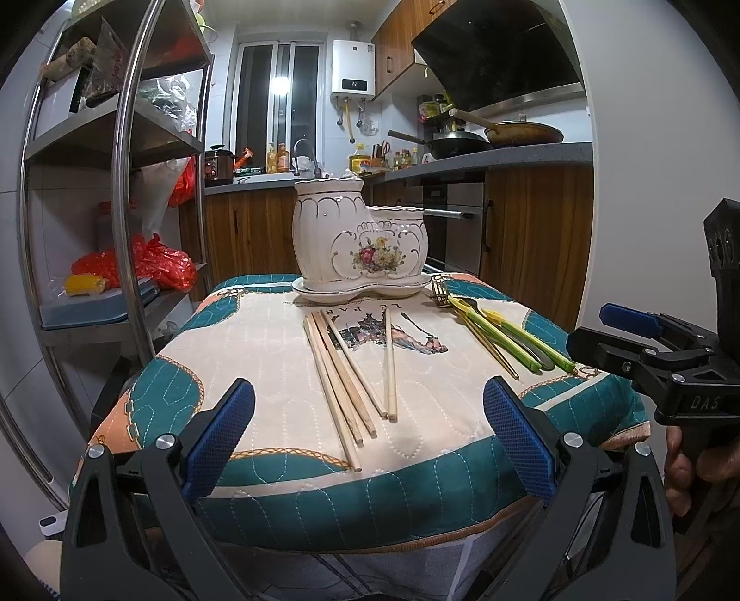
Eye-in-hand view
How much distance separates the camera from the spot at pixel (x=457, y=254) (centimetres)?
Around 93 cm.
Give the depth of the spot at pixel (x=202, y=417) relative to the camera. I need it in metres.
0.08 m from the camera.
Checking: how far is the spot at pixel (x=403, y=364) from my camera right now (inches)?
9 in or so.
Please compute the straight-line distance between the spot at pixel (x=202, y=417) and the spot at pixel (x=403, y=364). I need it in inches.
The distance is about 7 in.
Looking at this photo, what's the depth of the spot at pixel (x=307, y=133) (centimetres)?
Its depth is about 205 cm.
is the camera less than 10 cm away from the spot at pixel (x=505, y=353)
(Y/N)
N
